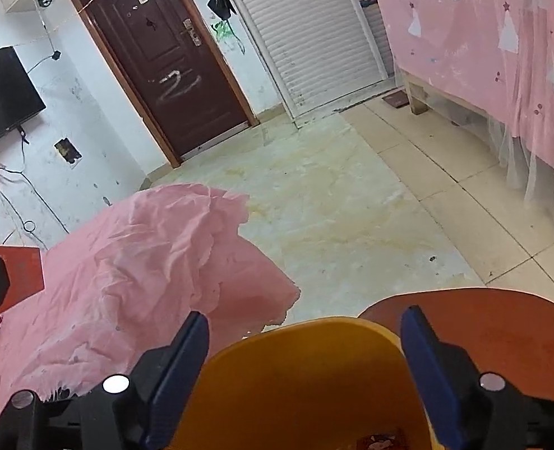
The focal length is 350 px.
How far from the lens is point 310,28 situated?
81.04 inches

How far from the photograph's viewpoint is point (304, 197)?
1704mm

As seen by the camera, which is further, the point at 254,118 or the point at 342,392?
the point at 254,118

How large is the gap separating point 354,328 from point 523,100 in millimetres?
1032

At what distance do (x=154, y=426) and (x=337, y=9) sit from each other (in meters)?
2.489

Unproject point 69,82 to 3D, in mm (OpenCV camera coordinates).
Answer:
(-1763, -1195, 2332)

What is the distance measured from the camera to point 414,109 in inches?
72.09

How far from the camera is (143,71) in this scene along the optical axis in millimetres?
2670

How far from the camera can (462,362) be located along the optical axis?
0.254 feet

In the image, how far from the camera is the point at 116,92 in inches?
105.61

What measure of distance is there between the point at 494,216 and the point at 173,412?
1254mm

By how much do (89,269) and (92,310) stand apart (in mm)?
56

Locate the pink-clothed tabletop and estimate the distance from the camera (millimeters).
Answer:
(143,290), 255 millimeters

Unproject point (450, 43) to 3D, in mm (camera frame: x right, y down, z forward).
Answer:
(689, -745, 1124)

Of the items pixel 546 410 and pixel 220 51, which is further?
pixel 220 51

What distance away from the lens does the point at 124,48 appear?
2.528m

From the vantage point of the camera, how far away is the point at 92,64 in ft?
8.187

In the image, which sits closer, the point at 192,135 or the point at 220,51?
the point at 220,51
